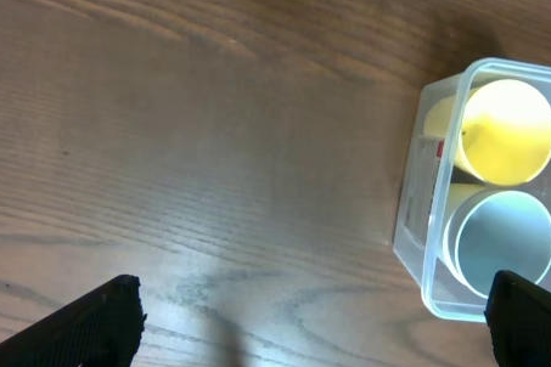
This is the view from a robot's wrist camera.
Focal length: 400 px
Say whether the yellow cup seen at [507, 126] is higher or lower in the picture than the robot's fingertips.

The yellow cup seen at [507, 126] is higher in the picture.

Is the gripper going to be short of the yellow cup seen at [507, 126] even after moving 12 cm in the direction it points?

Yes.

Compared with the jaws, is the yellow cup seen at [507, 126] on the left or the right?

Looks like right.

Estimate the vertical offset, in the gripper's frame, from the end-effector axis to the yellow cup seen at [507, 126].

Move 4.9 cm down.

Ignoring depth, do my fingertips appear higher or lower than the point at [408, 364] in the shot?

In the shot, the fingertips appear higher than the point at [408, 364].

